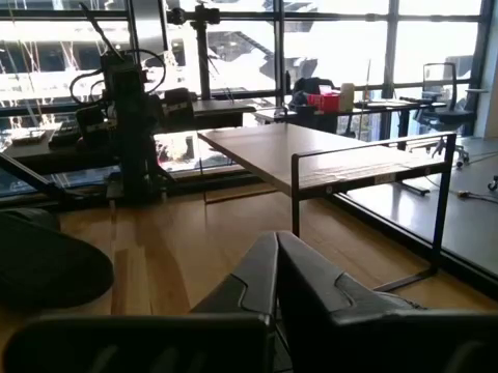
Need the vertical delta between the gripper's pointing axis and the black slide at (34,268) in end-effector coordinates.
down: 16.6 cm

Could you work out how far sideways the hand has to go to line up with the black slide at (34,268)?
left: 25.3 cm

